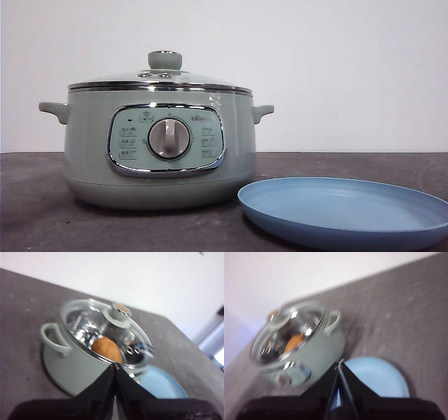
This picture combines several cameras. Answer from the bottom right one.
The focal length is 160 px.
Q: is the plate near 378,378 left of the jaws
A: No
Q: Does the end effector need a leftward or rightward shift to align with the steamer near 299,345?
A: left
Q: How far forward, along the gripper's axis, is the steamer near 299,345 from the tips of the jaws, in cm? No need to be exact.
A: 20
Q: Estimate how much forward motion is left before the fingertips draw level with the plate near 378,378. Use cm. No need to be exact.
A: 18
